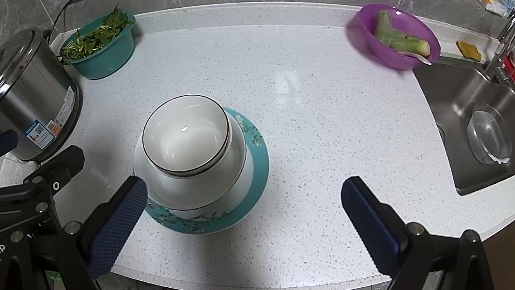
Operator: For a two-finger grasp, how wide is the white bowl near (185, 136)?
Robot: about 0.108 metres
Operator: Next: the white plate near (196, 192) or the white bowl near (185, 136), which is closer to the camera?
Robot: the white plate
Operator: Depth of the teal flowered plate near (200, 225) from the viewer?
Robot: about 0.270 metres
